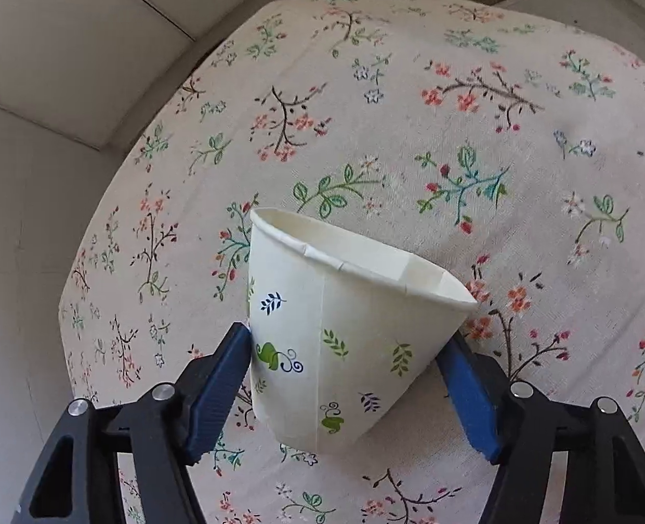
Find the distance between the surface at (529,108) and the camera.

10.9 cm

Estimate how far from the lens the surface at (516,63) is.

13.4 cm

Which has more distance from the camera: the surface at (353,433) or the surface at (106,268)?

the surface at (106,268)

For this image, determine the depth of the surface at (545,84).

12.0 cm

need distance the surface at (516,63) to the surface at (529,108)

5.6 cm

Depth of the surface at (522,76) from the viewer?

12.1 cm

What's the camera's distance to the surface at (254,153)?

16.8 cm

